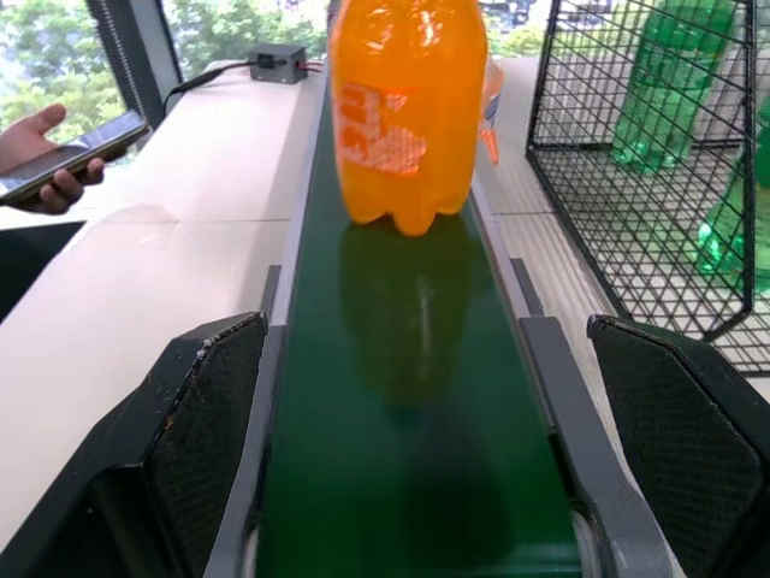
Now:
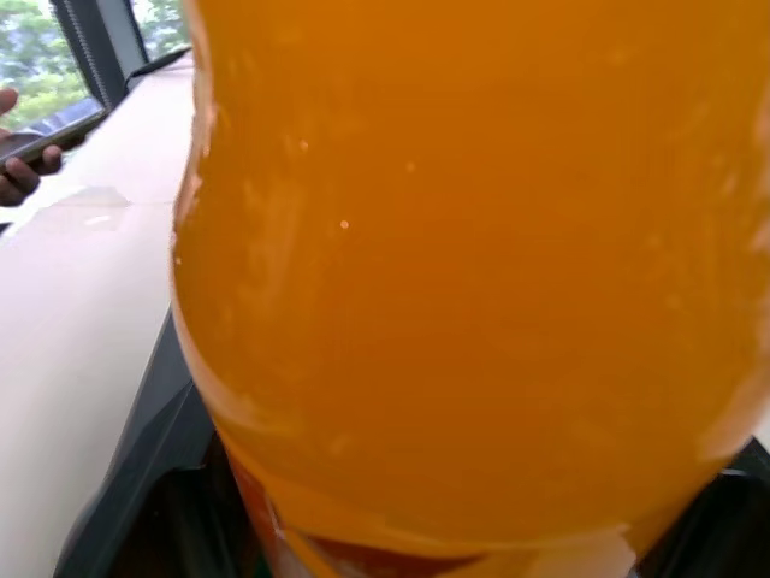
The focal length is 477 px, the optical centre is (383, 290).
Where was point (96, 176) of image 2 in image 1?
[144, 193]
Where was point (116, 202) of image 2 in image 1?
[164, 220]
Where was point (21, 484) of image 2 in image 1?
hidden
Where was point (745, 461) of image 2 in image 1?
on the gripper
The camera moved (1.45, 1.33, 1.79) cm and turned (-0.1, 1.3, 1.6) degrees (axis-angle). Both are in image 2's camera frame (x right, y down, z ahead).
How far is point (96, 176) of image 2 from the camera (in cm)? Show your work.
Match in image 1: (144, 193)
Lens distortion: small
With the camera's turn undone = (144, 193) rotated by (0.1, -1.3, -1.6) degrees = (128, 198)
Parallax in x = 128 − 96 = 32 px
Pixels from centre = 128 − 383 = -255 px
Depth = (focal length × move right − pixels from centre × move ahead) / parallax = (477 × 1.45 − (-255) × 1.79) / 32 = (691.65 − (-456.45)) / 32 = 1148.1 / 32 = 35.9 cm
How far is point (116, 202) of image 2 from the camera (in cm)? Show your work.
Match in image 1: (164, 220)
Lens distortion: small
With the camera's turn undone = (164, 220) rotated by (0.1, -1.3, -1.6) degrees = (149, 225)
Parallax in x = 149 − 116 = 33 px
Pixels from centre = 149 − 383 = -234 px
Depth = (focal length × move right − pixels from centre × move ahead) / parallax = (477 × 1.45 − (-234) × 1.79) / 33 = (691.65 − (-418.86)) / 33 = 1110.51 / 33 = 33.7 cm
